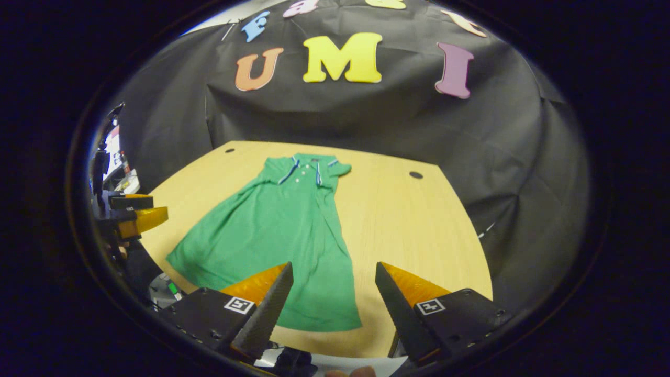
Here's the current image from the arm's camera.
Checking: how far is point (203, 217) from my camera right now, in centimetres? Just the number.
30
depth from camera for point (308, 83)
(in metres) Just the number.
0.58
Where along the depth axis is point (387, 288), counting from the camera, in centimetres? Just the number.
11
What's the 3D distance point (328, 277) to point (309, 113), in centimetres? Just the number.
72
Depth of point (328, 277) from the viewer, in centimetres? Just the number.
24
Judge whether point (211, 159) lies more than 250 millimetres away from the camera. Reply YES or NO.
YES
